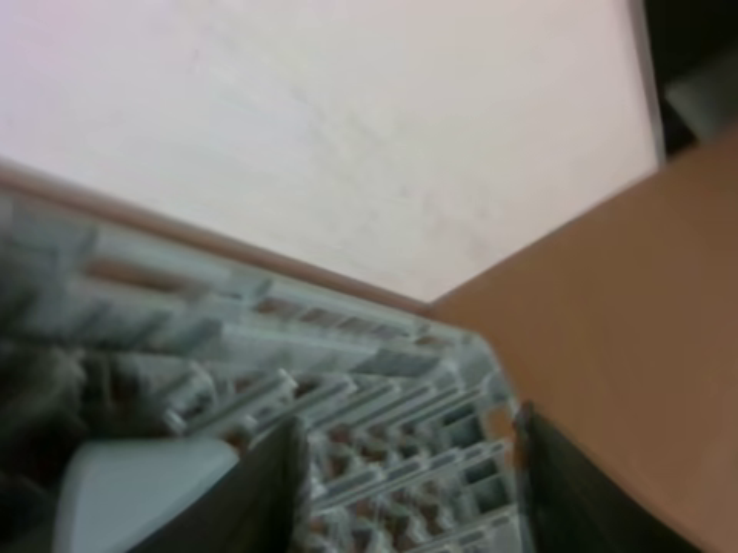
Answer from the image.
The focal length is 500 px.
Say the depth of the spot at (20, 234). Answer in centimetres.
about 18.8 centimetres
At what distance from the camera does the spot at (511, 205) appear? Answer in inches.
about 22.1 inches
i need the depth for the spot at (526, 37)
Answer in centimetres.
about 35.6 centimetres
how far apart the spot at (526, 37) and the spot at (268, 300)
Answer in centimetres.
about 26.5 centimetres
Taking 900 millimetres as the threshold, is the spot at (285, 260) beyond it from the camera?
nope
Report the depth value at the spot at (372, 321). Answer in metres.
about 0.378 metres
